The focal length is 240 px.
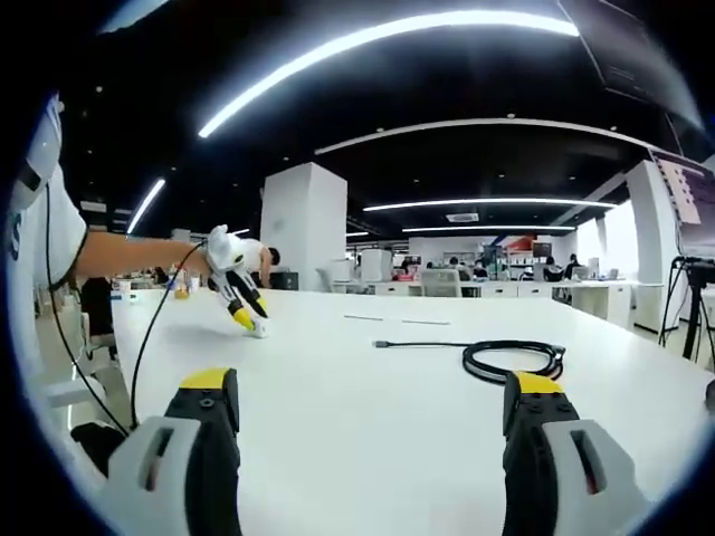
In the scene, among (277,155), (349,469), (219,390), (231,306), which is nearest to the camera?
(219,390)

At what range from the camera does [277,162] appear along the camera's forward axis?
3404 mm

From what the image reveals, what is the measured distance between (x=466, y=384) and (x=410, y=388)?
66 millimetres

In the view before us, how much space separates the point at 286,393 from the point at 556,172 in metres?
4.91

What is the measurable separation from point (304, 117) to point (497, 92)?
234.0cm

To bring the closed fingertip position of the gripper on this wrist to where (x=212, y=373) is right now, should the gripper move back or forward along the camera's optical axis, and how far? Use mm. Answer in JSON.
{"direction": "back", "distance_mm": 42}

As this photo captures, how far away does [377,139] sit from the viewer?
3057 millimetres

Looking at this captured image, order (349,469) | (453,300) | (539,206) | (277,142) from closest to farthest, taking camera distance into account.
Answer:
(349,469), (453,300), (277,142), (539,206)

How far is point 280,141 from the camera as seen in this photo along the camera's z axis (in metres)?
2.85

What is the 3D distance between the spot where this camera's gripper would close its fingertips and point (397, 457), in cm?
7.3

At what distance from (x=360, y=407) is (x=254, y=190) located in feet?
16.43

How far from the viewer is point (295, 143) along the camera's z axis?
2.96 meters

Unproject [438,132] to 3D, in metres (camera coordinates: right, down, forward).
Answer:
(0.944, -1.954, 2.763)

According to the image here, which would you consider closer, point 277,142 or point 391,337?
point 391,337

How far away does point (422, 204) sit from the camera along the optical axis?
5.14 m

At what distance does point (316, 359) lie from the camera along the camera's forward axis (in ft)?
1.07

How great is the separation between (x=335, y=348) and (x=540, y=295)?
100.61 inches

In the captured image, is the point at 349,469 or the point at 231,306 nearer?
the point at 349,469

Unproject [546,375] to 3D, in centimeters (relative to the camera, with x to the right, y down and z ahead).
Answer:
(21.7, 12.7, 20.9)

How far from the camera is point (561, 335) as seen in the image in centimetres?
34.9

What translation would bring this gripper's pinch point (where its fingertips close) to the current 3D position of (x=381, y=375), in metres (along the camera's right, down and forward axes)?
(0.002, 0.073, 0.146)

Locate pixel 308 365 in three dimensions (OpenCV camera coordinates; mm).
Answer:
(-85, 129, 301)

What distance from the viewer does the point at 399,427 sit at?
16.5cm

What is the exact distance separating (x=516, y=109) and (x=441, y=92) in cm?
98.4

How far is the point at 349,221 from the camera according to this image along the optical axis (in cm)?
570.9

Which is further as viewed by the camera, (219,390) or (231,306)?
(231,306)

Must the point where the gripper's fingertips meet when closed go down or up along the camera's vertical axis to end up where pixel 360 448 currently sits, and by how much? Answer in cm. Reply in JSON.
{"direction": "down", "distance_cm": 7.3}
